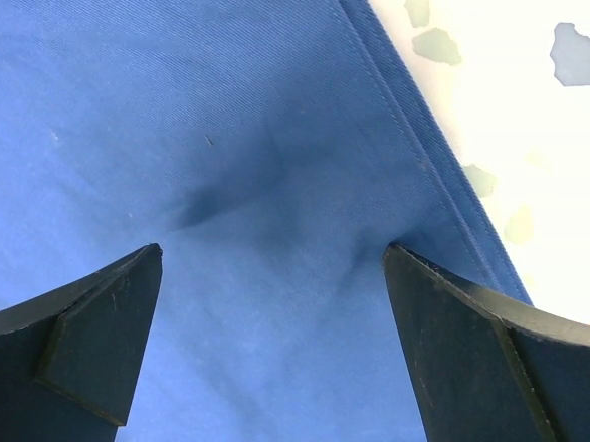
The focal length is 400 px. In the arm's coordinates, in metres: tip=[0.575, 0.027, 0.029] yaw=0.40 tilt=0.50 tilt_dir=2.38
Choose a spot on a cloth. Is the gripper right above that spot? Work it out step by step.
Cloth: pixel (226, 113)
Going straight down, the gripper lands at: (278, 241)
Offset right in the image ≈ -0.019 m
Offset up in the image ≈ 0.051 m
Image right, in the arm's axes = (cos(yaw), sin(yaw)) = (cos(0.40), sin(0.40)) = (0.921, 0.389)
Image up, in the arm's axes = (-sin(yaw), cos(yaw)) = (-0.389, 0.921)
Move = offset right * image right + offset up * image up = -0.019 * (0.921, 0.389) + 0.051 * (-0.389, 0.921) = (-0.037, 0.040) m
New position = tip + move = (0.575, 0.027) + (-0.037, 0.040) = (0.538, 0.067) m
Distance to move = sqrt((-0.037)^2 + 0.040^2) = 0.054 m
Lined up (within 0.02 m)? 0.054 >= 0.02, so no
